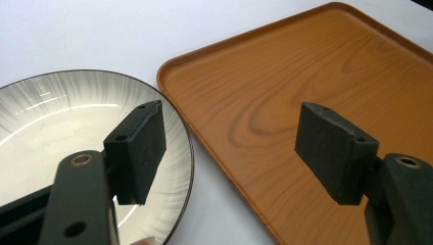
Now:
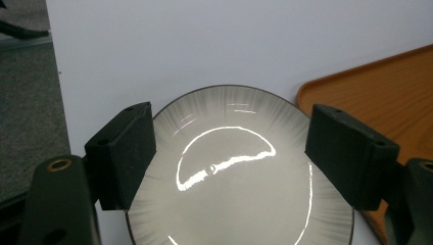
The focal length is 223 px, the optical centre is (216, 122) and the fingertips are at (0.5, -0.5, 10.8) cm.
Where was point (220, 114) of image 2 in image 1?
[62, 103]
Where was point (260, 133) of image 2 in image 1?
[113, 115]
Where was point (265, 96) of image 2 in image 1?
[108, 77]
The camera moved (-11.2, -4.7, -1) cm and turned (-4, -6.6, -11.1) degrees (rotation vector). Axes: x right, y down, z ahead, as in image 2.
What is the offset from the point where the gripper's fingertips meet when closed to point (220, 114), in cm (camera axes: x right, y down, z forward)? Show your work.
In image 1: (62, 103)
Lens distortion: small
Without the rotation = (62, 103) rotated by (4, 6.6, 11.1) degrees = (103, 64)
Parallax in x = 103 - 220 = -117 px
Pixels from centre = 103 - 216 = -113 px
Depth = (focal length * move right - pixels from centre * move ahead) / parallax = (223 * (-11.2) - (-113) * (-1)) / (-117) = (-2497.6 - 113) / (-117) = -2610.6 / (-117) = 22.3 cm
Right of the camera = (x - centre x) * depth / focal length = (220 - 216) * 22.3 / 223 = 0.4 cm
Down from the camera = (y - centre y) * depth / focal length = (114 - 122) * 22.3 / 223 = -0.8 cm
From the fingertips = (right, down, depth) - fingertips = (0.4, -0.8, 22.3) - (0.5, -0.5, 10.8) = (-0.1, -0.3, 11.5) cm
Is that point where the fingertips would close? no
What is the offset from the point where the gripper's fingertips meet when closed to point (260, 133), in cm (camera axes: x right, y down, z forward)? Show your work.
In image 1: (113, 115)
Lens distortion: small
Without the rotation = (113, 115) rotated by (4, 6.6, 11.1) degrees = (147, 83)
Parallax in x = 147 - 260 = -113 px
Pixels from centre = 147 - 216 = -69 px
Depth = (focal length * move right - pixels from centre * move ahead) / parallax = (223 * (-11.2) - (-69) * (-1)) / (-113) = (-2497.6 - 69) / (-113) = -2566.6 / (-113) = 22.7 cm
Right of the camera = (x - centre x) * depth / focal length = (260 - 216) * 22.7 / 223 = 4.5 cm
Down from the camera = (y - centre y) * depth / focal length = (133 - 122) * 22.7 / 223 = 1.1 cm
From the fingertips = (right, down, depth) - fingertips = (4.5, 1.1, 22.7) - (0.5, -0.5, 10.8) = (4.0, 1.6, 11.9) cm
Is that point where the fingertips would close? no
